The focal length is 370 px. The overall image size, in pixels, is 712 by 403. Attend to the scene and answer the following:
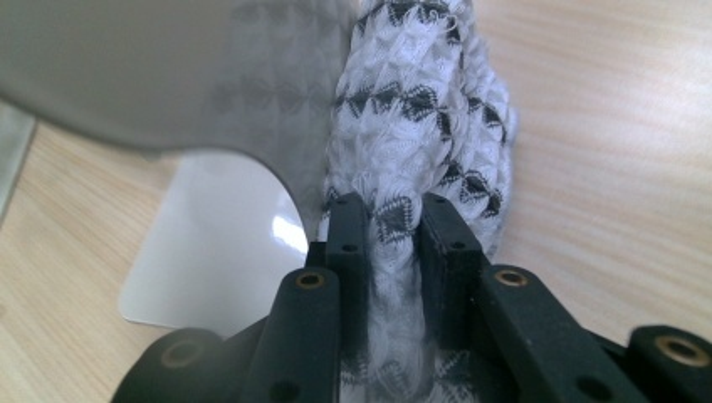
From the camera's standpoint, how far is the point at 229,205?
0.167 meters

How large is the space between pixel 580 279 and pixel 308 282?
0.380ft

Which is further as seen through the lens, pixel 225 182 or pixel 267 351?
pixel 225 182

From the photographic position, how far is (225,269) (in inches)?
5.99

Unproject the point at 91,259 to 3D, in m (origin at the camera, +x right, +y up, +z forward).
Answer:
(-0.117, -0.026, 0.160)

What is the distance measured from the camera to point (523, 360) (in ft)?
0.170

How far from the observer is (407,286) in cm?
8.5

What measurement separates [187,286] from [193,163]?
0.207 ft

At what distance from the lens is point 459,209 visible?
10.5 cm

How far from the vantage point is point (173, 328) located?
0.468 ft

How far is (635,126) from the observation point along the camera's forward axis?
16.8 cm

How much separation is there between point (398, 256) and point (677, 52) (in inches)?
8.15

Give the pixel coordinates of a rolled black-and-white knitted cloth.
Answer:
[420, 126]

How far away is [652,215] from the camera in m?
0.146

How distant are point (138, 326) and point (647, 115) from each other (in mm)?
242

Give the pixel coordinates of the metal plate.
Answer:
(167, 68)

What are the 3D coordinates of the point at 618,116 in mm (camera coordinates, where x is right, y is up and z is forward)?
(125, 40, 171)

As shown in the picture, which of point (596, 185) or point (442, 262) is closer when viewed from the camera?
point (442, 262)

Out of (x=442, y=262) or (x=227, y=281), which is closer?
(x=442, y=262)
